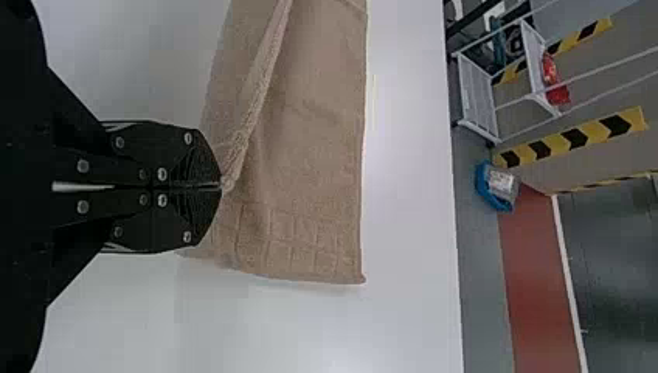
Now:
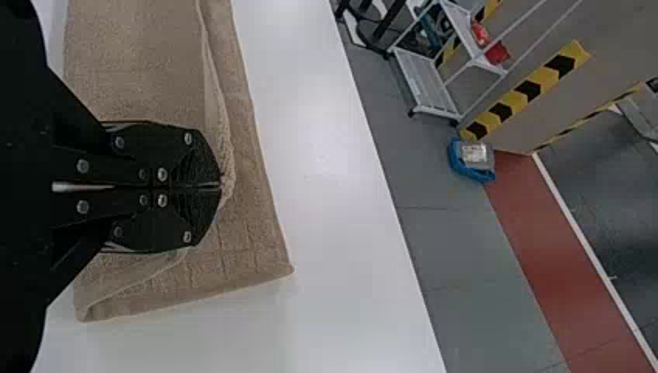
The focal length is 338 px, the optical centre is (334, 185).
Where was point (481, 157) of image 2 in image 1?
[506, 187]
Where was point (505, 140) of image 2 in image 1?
[533, 177]
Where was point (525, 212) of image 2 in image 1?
[527, 248]
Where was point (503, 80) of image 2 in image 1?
[554, 121]
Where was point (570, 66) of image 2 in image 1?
[624, 129]
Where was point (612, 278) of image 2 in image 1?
[583, 331]
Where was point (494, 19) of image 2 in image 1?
[565, 58]
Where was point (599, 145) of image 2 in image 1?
[617, 204]
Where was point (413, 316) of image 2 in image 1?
[451, 345]
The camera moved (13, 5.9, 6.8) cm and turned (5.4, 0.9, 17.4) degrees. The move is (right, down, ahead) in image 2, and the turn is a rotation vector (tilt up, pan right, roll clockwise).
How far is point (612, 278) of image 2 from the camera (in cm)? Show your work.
Match in image 1: (583, 331)
Lens distortion: small
With the camera's turn undone = (583, 331) rotated by (-5.4, -0.9, -17.4) degrees = (621, 284)
Disparity in x = 621 - 612 = 9 px, too small to triangulate
Depth by eye: about 233.6 cm
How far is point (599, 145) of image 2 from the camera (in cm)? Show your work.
Match in image 1: (617, 204)
Lens distortion: small
With the camera's turn undone = (617, 204) rotated by (-5.4, -0.9, -17.4) degrees = (605, 151)
Disparity in x = 605 - 599 = 6 px, too small to triangulate
Depth by eye: about 376.9 cm
